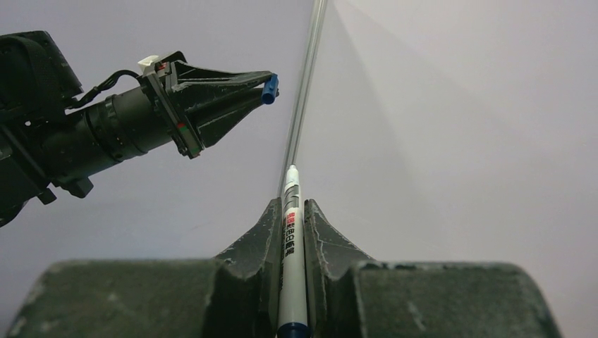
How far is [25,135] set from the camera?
0.245m

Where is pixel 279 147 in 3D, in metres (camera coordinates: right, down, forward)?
(-0.058, -0.073, 0.988)

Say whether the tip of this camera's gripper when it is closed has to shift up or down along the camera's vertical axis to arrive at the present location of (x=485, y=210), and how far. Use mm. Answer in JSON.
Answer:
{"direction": "down", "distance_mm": 75}

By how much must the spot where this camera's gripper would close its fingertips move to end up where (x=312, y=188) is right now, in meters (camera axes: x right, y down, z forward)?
(0.050, 0.042, 0.825)

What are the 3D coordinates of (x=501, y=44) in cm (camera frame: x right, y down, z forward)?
(44.9, -27.7, 66.6)

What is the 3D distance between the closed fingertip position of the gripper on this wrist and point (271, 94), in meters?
0.131

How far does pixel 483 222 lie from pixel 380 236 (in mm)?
252

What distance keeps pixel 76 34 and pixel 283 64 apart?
0.524m

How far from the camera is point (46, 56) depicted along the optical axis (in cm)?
23.6

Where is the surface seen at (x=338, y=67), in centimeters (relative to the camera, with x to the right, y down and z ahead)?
(12.5, -31.3, 92.5)

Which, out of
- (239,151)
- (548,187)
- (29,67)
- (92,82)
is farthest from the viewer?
(239,151)

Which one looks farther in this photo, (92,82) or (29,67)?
(92,82)

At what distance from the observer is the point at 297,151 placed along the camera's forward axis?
1012 millimetres

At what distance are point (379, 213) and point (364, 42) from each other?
0.490 meters

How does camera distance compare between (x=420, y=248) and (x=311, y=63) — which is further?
(x=311, y=63)

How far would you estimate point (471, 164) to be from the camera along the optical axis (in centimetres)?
70.0

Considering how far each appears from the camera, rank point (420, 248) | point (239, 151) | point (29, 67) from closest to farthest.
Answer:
point (29, 67) < point (420, 248) < point (239, 151)

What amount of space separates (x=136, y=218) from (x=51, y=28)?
39.3cm

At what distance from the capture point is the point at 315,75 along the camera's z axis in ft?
3.207

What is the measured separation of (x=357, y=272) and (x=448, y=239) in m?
0.792

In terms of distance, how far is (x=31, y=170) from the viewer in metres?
0.242

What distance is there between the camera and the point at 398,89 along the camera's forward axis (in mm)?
810

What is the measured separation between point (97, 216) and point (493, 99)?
2.908 ft

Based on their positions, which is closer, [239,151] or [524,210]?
[524,210]

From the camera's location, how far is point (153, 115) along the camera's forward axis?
0.263 meters

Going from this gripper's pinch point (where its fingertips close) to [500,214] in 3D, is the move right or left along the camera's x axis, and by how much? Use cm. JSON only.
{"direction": "right", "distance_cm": 44.5}

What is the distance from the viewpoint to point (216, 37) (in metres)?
0.731
